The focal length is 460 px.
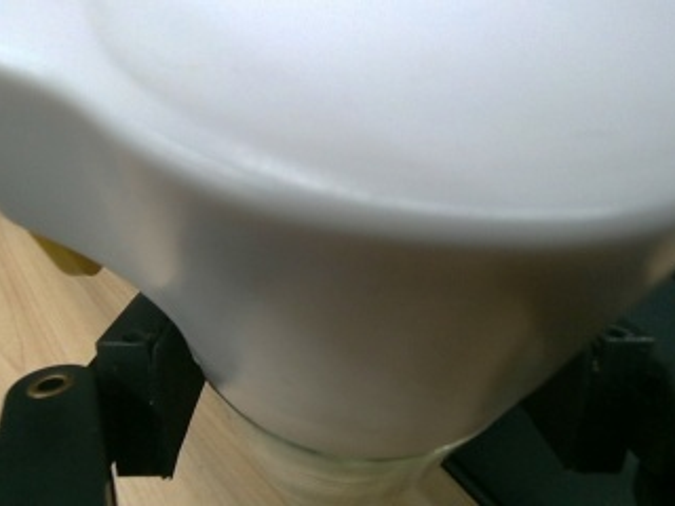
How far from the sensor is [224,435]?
0.735 feet

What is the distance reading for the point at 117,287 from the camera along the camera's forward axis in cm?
26.8

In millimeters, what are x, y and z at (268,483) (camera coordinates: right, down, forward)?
(-32, 108, 212)

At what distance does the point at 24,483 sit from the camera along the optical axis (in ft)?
0.156

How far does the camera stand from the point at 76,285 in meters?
0.267

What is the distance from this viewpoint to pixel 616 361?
7.2 centimetres

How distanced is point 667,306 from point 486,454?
14.7 centimetres

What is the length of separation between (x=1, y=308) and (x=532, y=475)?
0.971ft

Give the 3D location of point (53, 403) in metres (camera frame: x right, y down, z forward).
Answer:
(-0.038, 0.020, 0.059)

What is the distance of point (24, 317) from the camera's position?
0.252 m

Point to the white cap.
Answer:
(368, 167)

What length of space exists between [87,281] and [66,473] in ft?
0.824

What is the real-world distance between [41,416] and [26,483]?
0.011 metres

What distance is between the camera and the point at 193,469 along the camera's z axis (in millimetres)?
214

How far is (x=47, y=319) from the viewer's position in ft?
0.830
